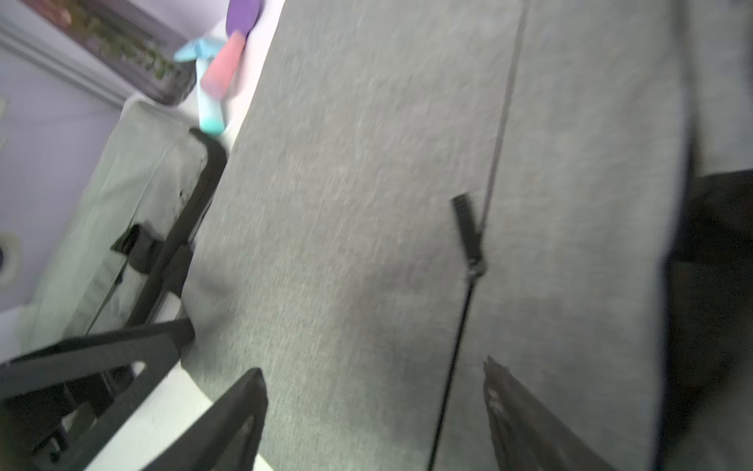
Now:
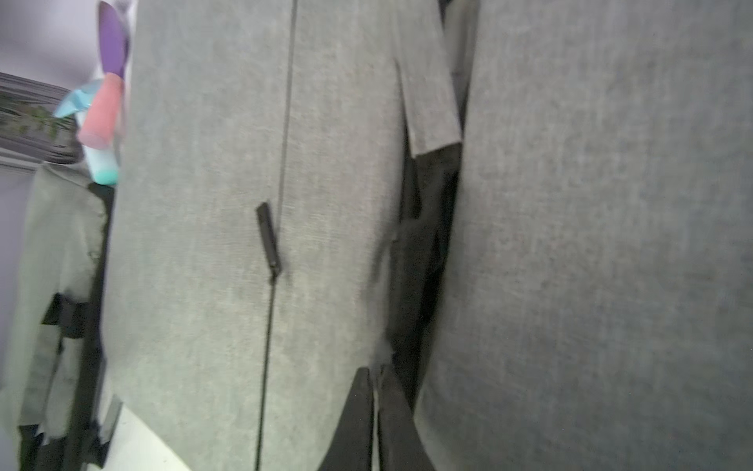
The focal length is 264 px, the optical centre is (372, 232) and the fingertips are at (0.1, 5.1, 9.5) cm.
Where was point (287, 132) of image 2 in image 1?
[504, 127]
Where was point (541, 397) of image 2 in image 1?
out of view
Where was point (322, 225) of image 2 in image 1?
[545, 229]
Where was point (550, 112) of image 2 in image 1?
out of view
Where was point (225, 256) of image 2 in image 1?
[395, 243]
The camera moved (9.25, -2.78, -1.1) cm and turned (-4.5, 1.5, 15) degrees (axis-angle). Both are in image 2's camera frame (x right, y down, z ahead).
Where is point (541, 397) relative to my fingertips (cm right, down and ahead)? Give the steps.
In image 1: out of view, so can't triangulate
Depth ≈ 7.8 cm
Right of the camera ≈ 5.0 cm
Down from the camera ≈ 4.5 cm
Offset = (right, down, depth) - fingertips = (5.0, 4.5, 7.8) - (0.1, 5.1, 9.5) = (4.9, -0.6, -1.7) cm
Would the fingertips close on that exact spot? maybe
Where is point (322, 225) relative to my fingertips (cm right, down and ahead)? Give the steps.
In image 1: (545, 229)
Lens distortion: small
Without the rotation = (545, 229) rotated by (4.5, -1.5, -15) degrees = (528, 165)
Disparity in x = 528 - 322 = 206 px
Pixels from centre = 528 - 372 = 156 px
Depth = (focal length · move right - pixels from centre · move ahead) / disparity = (264 · 9.25 - 156 · (-1.1)) / 206 = (2442 - (-171.6)) / 206 = 2613.6 / 206 = 12.7 cm
Right of the camera = (x - centre x) · depth / focal length = (322 - 372) · 12.7 / 264 = -2.4 cm
Down from the camera = (y - centre y) · depth / focal length = (225 - 232) · 12.7 / 264 = -0.3 cm
Offset = (right, down, depth) - fingertips = (-2.4, -0.3, 12.7) - (0.1, 5.1, 9.5) = (-2.5, -5.4, 3.2) cm
Would the fingertips close on that exact spot? no
